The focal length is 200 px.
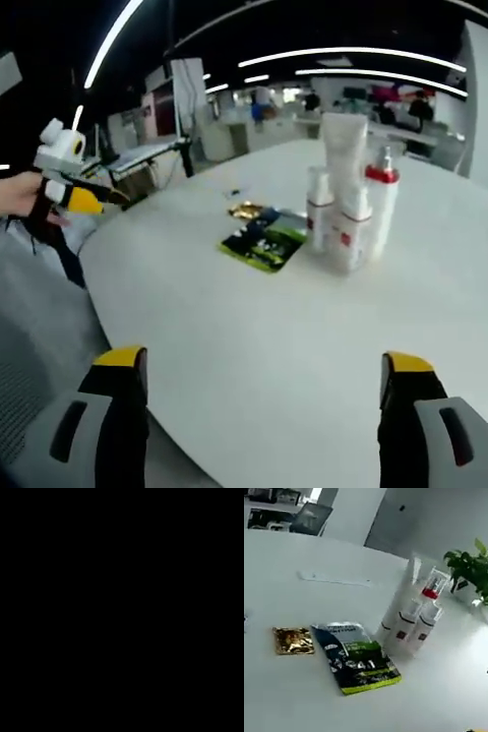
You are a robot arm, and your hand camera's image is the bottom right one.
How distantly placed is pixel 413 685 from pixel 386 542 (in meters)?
3.467

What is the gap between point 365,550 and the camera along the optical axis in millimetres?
1154

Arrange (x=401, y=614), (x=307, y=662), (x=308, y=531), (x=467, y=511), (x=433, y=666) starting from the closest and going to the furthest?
(x=307, y=662) → (x=401, y=614) → (x=433, y=666) → (x=308, y=531) → (x=467, y=511)

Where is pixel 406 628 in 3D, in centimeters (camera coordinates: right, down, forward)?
(7.1, 3.1, 34.5)

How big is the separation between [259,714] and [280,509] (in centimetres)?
234.8

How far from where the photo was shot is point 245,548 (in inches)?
23.45

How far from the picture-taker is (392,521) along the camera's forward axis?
3391mm

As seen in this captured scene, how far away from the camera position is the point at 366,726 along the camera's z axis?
0.743 feet

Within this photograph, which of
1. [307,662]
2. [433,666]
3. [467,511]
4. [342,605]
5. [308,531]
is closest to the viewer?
[307,662]

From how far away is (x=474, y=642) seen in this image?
2.034ft

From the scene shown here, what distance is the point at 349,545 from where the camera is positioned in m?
1.109

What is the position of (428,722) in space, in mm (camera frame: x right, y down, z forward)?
(100, 167, 265)

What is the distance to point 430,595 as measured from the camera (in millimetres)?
383

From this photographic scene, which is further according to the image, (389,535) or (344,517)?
(389,535)

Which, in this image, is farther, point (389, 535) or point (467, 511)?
point (389, 535)

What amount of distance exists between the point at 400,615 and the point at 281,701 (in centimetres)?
23.2

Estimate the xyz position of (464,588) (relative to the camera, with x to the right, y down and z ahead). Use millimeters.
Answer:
(518, -129, 981)

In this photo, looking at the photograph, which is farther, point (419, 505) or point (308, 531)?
point (419, 505)

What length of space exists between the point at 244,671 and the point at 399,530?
3.484m

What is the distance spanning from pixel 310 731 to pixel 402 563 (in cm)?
116.0

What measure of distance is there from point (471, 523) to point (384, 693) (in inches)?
112.04

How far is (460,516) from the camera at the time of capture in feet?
8.061

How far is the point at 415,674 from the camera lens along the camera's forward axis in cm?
35.5
